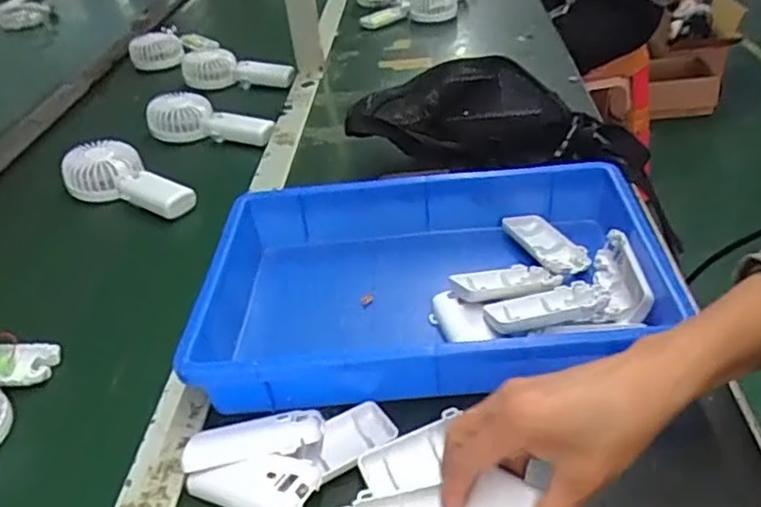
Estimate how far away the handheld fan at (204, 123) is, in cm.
88.6
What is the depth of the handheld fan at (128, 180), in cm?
76.3
